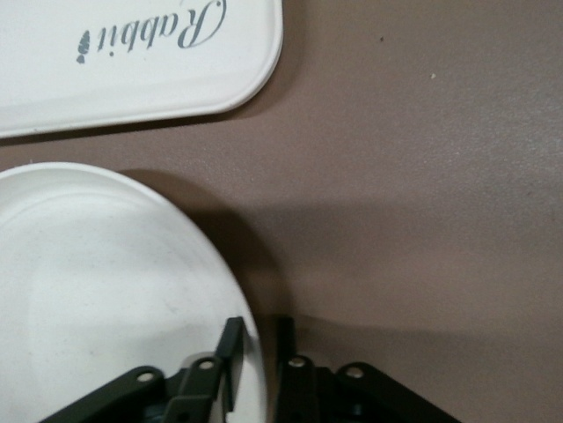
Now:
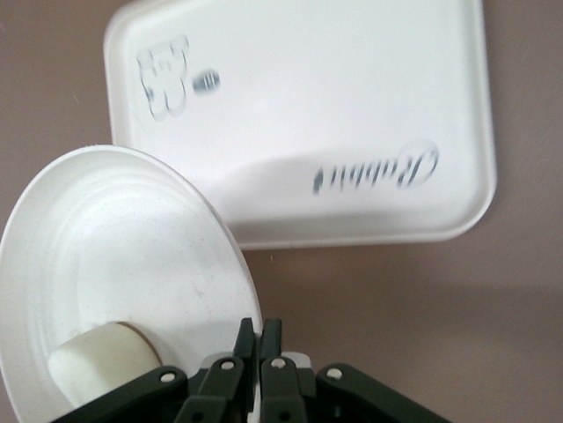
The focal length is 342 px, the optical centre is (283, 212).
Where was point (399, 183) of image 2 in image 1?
[181, 42]
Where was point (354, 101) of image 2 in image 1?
out of view
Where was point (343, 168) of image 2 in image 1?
[113, 29]
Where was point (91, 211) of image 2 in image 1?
out of view
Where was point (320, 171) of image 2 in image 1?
[86, 34]
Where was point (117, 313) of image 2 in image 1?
out of view
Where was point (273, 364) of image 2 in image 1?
on the gripper
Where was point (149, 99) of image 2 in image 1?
out of view
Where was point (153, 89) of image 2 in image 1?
out of view
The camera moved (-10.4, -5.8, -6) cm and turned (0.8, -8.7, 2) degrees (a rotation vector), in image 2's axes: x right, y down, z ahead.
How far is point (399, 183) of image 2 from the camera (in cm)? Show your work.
Same point in image 1: (181, 42)
Lens distortion: small
Corrected for the turn = (181, 42) rotated by (-0.8, 8.7, -2) degrees = (230, 56)
Shift in x = 230 - 399 = -169 px
Pixels from centre = 230 - 283 = -53 px
Depth = (focal length * move right - pixels from centre * move ahead) / shift = (342 * (-10.4) - (-53) * (-6)) / (-169) = (-3556.8 - 318) / (-169) = -3874.8 / (-169) = 22.9 cm
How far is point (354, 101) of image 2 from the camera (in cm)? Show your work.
Same point in image 1: out of view, so can't triangulate
Estimated depth: about 23.6 cm
